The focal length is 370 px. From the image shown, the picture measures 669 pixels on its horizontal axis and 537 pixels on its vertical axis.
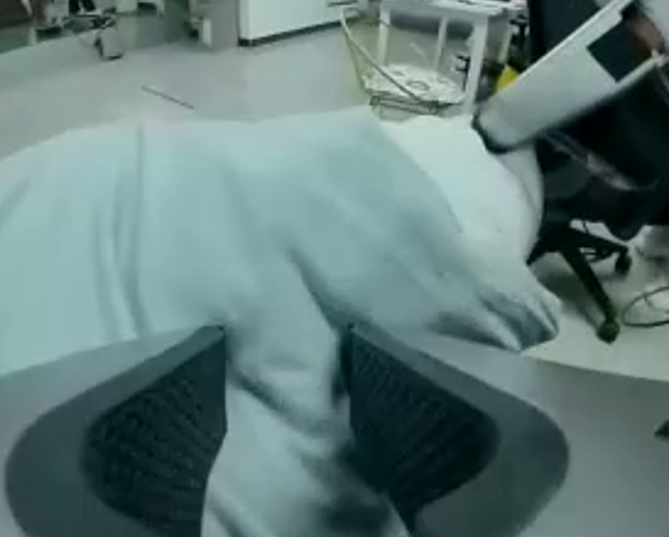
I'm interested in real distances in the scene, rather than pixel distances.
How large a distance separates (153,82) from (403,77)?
208.4 centimetres

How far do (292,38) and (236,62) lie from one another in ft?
3.723

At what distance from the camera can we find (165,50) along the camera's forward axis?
9.960 ft

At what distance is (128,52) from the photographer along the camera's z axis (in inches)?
115.29

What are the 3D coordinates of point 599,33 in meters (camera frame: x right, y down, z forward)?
(0.103, -0.079, 0.105)

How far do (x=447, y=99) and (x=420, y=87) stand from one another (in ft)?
0.556

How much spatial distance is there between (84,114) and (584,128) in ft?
8.691

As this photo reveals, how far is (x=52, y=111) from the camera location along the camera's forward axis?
192.3 centimetres

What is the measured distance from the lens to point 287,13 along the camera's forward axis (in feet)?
11.063

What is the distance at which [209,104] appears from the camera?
2141mm

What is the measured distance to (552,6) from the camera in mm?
750

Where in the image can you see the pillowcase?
[278, 324]

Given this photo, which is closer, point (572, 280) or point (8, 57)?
point (572, 280)

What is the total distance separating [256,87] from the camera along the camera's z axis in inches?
94.60

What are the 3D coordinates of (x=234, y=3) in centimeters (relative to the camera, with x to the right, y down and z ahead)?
(-97.3, -254.9, 288.4)

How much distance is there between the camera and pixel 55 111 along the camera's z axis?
1926 mm
